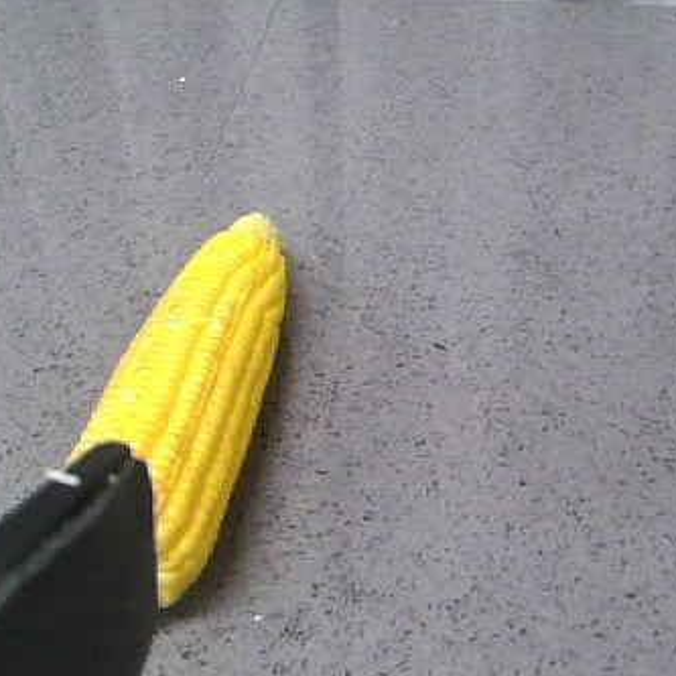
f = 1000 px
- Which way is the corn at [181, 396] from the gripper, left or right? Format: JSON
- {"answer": "left"}
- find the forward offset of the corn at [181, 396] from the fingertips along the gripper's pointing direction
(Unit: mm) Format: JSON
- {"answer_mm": 177}
